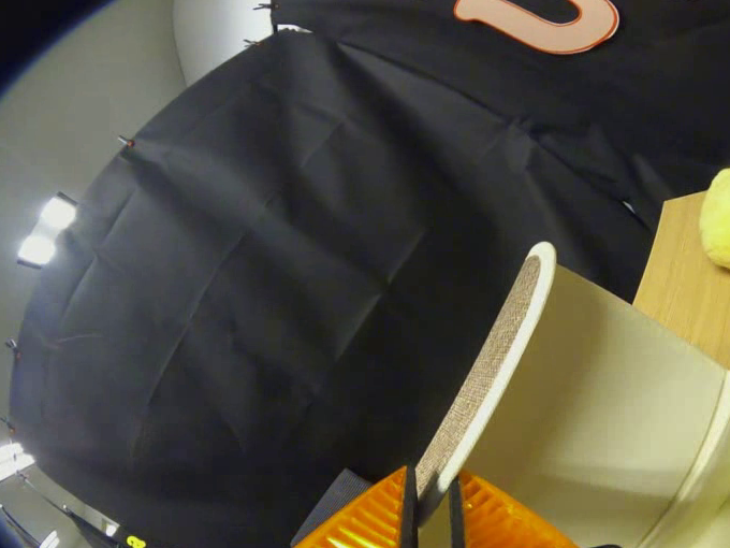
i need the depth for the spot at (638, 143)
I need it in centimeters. 60.4 cm
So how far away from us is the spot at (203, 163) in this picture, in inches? 35.1 in
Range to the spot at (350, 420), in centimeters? 81.8 cm
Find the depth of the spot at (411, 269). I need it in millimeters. 854 mm
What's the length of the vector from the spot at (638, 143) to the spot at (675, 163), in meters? 0.112 m
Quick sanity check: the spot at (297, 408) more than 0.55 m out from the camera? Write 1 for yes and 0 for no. 1
